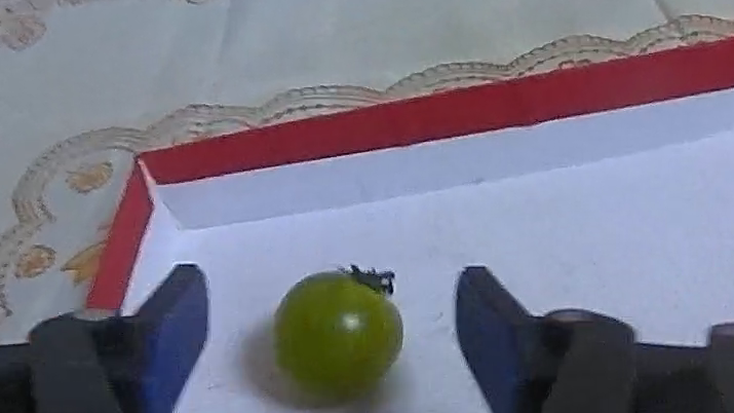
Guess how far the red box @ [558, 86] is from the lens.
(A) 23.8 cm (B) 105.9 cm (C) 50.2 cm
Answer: A
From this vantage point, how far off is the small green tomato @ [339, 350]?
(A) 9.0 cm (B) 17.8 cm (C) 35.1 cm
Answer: B
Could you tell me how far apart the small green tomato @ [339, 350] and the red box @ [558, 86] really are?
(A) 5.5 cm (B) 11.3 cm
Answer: B
